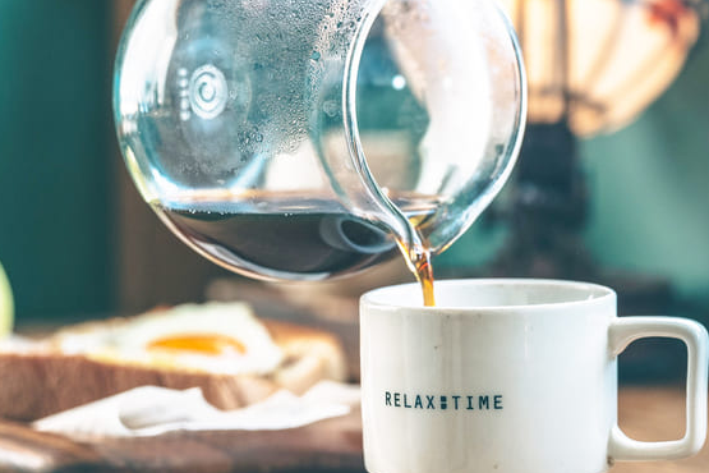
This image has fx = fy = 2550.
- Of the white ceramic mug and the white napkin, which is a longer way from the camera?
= white napkin
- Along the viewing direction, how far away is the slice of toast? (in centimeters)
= 99.6
